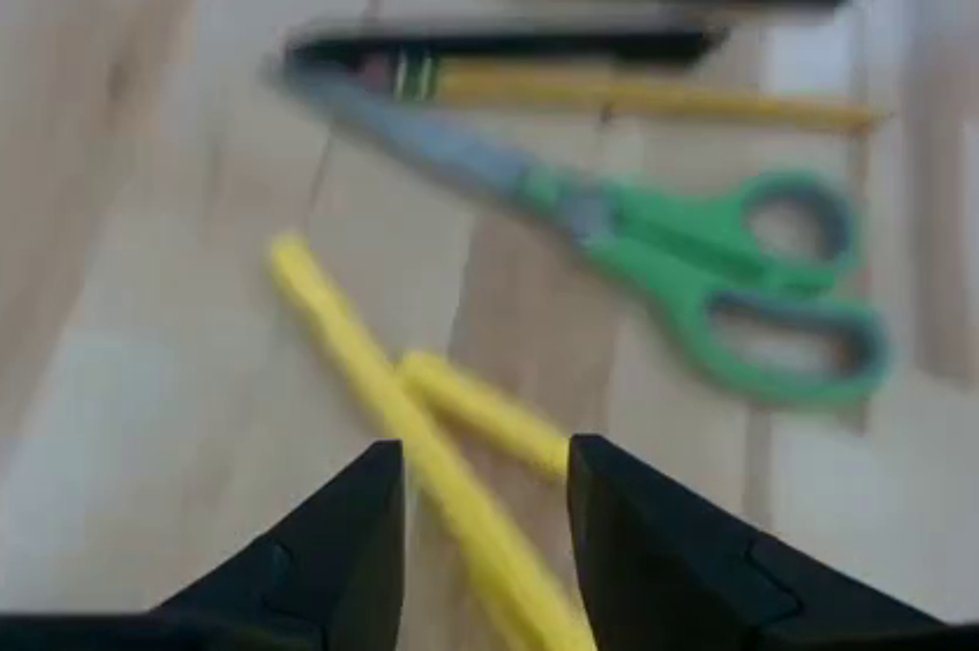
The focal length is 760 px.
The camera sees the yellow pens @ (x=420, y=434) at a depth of 7.0 inches.
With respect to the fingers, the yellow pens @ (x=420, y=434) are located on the left.
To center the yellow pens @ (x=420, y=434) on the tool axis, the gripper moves 0.5 inches to the left and 1.0 inches down.
